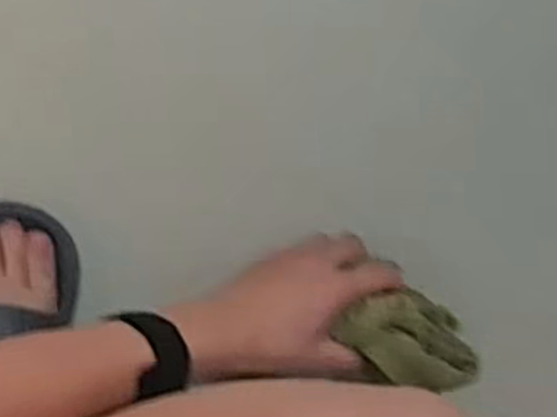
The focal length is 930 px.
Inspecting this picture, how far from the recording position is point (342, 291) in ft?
1.91

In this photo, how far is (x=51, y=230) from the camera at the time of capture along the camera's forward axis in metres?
0.63

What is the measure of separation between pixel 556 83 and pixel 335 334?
1.631 feet

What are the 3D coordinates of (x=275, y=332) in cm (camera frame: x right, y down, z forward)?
(-0.2, 7.4, 56.3)

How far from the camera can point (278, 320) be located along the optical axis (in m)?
0.57

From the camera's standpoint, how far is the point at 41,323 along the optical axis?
2.009 ft

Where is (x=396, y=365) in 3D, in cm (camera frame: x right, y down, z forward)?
(7.5, 10.0, 60.4)

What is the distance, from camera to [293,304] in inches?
22.44

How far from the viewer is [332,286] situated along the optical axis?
584mm

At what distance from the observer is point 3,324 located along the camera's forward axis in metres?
0.60

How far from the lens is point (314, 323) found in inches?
22.43

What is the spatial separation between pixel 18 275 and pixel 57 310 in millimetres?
35

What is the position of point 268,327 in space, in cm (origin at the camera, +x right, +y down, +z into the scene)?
(-0.6, 7.2, 56.4)

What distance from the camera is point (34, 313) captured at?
1.995ft

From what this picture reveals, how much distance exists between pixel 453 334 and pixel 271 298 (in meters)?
0.13
